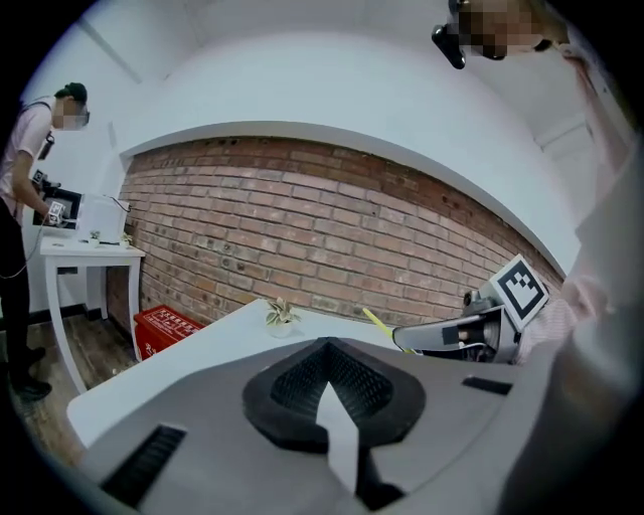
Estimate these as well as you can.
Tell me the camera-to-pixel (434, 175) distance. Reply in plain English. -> 53 centimetres.
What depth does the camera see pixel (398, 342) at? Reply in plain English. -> Roughly 16 centimetres from the viewpoint.
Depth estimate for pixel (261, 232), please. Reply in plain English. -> It's about 58 centimetres away.
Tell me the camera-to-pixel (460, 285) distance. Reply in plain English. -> It's about 58 centimetres away.
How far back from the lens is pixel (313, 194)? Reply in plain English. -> Approximately 59 centimetres.
